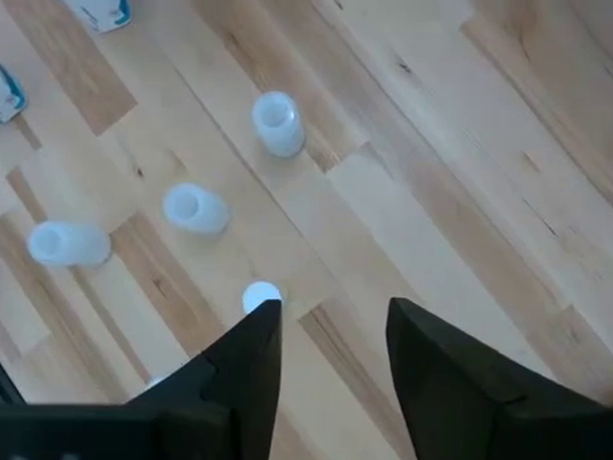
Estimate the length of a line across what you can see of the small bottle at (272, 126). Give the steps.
Actual span ≈ 3.0 cm
Edge pixels: (257, 131), (299, 119)
Span in the image = √((299 - 257)² + (131 - 119)²) = 44 px
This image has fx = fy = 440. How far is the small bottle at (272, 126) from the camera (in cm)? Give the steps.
Distance from the camera = focal length · actual span / span in the image = 440 · 3.0 / 44 = 30.0 cm
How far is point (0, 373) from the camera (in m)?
0.374
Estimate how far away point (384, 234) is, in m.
0.345
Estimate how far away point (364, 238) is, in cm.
34.7
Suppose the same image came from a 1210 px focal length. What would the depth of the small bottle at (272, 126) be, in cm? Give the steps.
Distance from the camera = focal length · actual span / span in the image = 1210 · 3.0 / 44 = 82.5 cm
